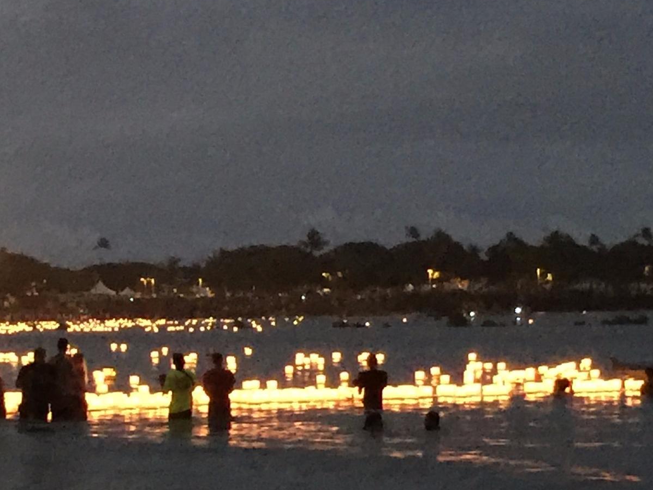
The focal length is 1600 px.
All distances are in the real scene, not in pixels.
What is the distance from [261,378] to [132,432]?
29.0 meters

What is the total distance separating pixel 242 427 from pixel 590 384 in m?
13.3

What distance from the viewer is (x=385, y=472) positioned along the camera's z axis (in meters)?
17.7

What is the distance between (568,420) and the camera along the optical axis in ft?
85.0

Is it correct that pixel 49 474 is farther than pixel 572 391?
No

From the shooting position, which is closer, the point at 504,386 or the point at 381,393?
the point at 381,393

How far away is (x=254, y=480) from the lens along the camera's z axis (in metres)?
16.7

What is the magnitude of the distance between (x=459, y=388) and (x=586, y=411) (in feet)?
18.3

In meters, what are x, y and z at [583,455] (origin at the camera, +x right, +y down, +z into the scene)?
(3.19, 2.62, 20.08)

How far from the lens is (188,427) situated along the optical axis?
73.0 ft

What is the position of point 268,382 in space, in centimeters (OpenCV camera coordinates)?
(-142, 336, 3917)

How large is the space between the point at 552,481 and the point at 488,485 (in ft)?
2.89

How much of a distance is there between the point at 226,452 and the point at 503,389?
15.4 meters

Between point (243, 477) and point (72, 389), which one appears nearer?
point (243, 477)

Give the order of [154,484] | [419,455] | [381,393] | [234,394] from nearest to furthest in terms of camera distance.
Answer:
[154,484]
[419,455]
[381,393]
[234,394]

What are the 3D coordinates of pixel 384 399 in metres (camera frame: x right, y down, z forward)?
(1.09, 2.92, 30.28)

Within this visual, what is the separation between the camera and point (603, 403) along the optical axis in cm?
3014

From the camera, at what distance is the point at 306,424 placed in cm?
2413

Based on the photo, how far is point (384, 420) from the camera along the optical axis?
24.9 m

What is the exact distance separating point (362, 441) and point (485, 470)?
11.1ft

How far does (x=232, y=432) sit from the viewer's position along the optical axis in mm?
22056

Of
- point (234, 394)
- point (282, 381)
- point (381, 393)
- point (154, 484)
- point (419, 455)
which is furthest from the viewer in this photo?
point (282, 381)

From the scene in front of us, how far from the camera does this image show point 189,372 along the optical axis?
22242mm
